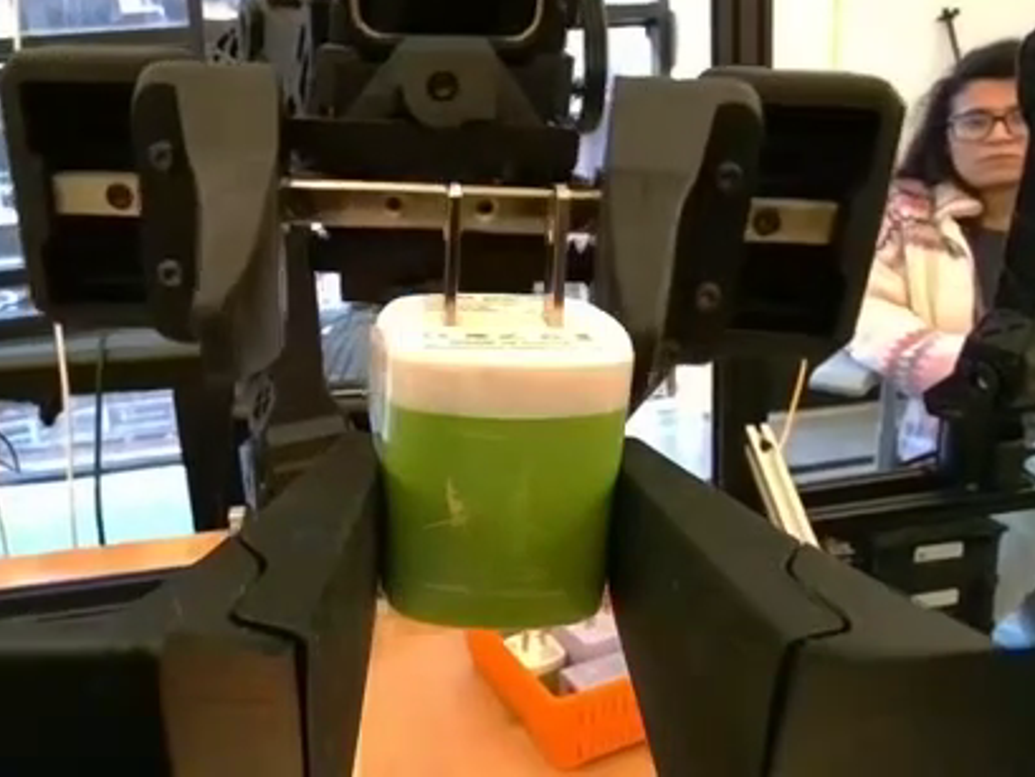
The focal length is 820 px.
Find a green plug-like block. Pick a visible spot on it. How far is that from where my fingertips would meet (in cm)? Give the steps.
Where the fingertips would meet: pixel (486, 473), depth ~ 11.0 cm
Green plug-like block: pixel (499, 474), depth ~ 9.3 cm
Forward = object depth - fingertip depth = 9.3 - 11.0 = -1.7 cm
Right of the fingertips ~ 0.0 cm
Down from the fingertips ~ -0.3 cm
Straight-line distance = sqrt(forward**2 + right**2 + down**2) = sqrt((-1.7)**2 + 0.0**2 + (-0.3)**2) = 1.7 cm
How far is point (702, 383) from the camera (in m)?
0.732
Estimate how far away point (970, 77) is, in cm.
122.4
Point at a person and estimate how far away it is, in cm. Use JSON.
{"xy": [1010, 246], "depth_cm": 72.1}
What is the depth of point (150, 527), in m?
2.372
